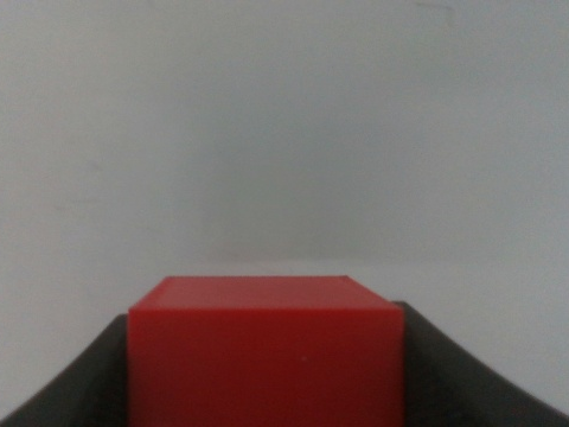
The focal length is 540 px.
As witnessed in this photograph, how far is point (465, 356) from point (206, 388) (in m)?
0.054

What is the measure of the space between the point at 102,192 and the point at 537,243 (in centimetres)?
17.1

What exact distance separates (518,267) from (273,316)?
139 mm

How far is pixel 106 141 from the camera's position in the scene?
0.648 ft

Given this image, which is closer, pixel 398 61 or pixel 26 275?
pixel 26 275

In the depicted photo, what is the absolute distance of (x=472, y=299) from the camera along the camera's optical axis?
0.710 ft

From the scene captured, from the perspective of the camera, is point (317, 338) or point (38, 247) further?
point (38, 247)

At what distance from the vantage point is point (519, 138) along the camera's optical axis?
0.729 feet

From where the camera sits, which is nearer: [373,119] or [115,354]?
[115,354]

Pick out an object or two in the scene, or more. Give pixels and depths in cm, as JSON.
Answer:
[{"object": "cube", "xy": [263, 350], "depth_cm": 11.7}]

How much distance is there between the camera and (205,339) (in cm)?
11.6

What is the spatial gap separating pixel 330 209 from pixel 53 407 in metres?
0.146

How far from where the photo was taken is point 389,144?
215mm

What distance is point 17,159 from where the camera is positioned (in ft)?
0.631

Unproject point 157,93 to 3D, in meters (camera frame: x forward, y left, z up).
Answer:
(0.201, 0.048, 0.046)

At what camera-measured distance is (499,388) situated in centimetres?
8.4

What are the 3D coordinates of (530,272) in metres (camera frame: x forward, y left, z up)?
(0.220, -0.097, -0.023)

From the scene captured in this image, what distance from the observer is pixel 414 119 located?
0.217m
